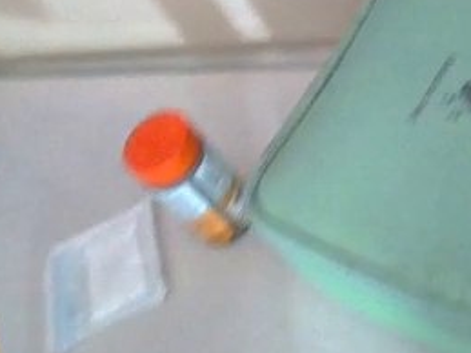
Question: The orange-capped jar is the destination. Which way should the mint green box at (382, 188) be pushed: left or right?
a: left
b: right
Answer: a

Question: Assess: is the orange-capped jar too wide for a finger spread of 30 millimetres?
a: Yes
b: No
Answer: a

